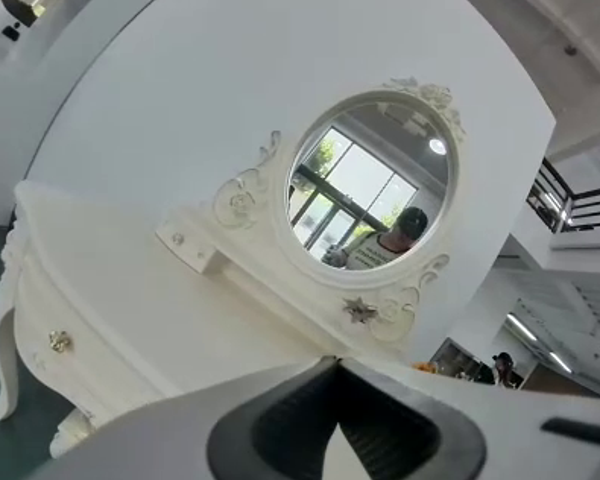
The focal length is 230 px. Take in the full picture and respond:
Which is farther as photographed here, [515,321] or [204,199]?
[515,321]

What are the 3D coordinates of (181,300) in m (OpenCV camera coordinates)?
(-0.217, 0.106, 0.394)

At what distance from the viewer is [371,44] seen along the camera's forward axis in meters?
0.622

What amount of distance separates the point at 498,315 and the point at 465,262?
407.2cm

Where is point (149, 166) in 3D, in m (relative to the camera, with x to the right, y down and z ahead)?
(-0.519, -0.250, 0.718)

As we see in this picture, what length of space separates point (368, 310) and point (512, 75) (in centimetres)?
110.8

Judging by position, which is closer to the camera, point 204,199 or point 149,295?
point 149,295

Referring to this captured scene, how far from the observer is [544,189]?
6.970ft

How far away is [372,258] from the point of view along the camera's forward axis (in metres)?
0.615

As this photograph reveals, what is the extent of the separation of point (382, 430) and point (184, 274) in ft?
1.656

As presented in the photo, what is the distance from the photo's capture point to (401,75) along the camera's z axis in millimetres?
598

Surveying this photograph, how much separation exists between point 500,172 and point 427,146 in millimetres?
274

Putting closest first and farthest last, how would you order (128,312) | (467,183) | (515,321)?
1. (128,312)
2. (467,183)
3. (515,321)

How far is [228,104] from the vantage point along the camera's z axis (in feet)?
2.235

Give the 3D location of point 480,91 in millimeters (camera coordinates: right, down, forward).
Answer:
(611, -539, 571)

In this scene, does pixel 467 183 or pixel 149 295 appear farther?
pixel 467 183

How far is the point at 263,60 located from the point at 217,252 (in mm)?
657

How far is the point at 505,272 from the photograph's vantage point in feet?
9.669

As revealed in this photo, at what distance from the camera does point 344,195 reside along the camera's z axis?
0.652 metres

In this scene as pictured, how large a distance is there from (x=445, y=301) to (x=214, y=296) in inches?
24.78

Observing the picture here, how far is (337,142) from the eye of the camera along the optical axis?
0.659m

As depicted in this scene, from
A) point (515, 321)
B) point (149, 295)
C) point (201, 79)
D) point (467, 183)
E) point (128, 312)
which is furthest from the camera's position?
point (515, 321)

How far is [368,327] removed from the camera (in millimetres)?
579
